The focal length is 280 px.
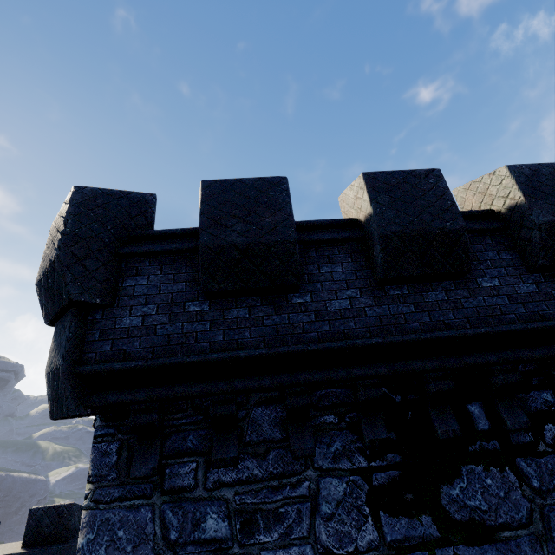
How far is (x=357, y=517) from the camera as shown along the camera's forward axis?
347 centimetres

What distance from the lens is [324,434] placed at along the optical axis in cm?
382

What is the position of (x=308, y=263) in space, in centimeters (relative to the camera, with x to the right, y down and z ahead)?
(48, -22, 434)

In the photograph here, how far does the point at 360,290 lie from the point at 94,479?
437 centimetres

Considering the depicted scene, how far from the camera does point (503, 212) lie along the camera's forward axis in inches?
188

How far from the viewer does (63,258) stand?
145 inches

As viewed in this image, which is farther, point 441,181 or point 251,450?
point 441,181

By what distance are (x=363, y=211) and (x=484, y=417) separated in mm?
3495

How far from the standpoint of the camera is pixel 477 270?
440 cm

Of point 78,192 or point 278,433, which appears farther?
point 78,192

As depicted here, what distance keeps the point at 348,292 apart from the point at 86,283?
3.68m

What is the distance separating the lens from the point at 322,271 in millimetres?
4289

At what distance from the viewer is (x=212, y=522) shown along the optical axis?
11.1 feet

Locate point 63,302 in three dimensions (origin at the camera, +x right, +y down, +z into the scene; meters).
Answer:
(-2.86, 0.33, 3.71)

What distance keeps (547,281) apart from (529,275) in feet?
0.91

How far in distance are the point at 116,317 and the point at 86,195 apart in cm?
193

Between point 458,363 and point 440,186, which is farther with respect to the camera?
point 440,186

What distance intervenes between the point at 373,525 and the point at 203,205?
187 inches

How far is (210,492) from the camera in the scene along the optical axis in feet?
11.5

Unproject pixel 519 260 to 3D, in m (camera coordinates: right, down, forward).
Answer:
(3.94, -0.27, 4.51)

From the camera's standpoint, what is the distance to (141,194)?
491 cm
